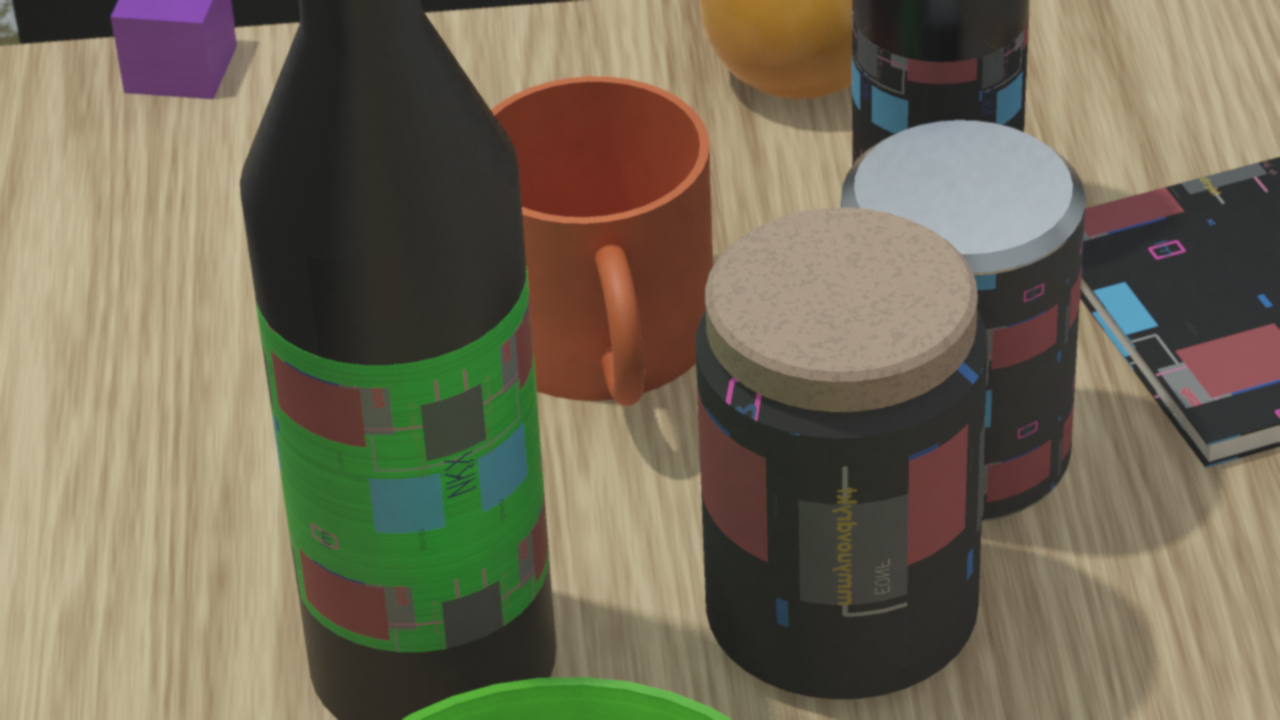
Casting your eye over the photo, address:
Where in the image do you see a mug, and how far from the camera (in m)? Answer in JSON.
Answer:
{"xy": [619, 266], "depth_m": 1.095}

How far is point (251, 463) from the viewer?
1131mm

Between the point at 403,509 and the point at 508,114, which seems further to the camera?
the point at 508,114

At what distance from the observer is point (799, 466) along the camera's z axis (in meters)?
0.974

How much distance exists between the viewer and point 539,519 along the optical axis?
1011 millimetres

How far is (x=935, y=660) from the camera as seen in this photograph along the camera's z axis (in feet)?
3.396

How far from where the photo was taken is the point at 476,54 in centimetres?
130.0

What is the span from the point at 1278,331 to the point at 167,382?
371mm

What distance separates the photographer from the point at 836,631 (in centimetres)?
101.3

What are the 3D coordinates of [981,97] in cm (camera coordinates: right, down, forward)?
(11.2, -8.6, 113.4)

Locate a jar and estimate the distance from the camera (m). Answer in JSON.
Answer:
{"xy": [841, 452], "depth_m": 0.967}

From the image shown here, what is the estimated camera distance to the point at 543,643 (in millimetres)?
1039

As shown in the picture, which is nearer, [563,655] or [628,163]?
[563,655]

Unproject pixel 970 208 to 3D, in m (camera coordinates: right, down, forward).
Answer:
(0.099, -0.046, 1.041)

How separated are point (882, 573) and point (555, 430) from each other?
0.569 feet

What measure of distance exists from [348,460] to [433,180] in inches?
3.72

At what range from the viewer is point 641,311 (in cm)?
112.7

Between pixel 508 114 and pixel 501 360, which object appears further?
pixel 508 114

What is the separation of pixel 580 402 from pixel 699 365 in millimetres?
163
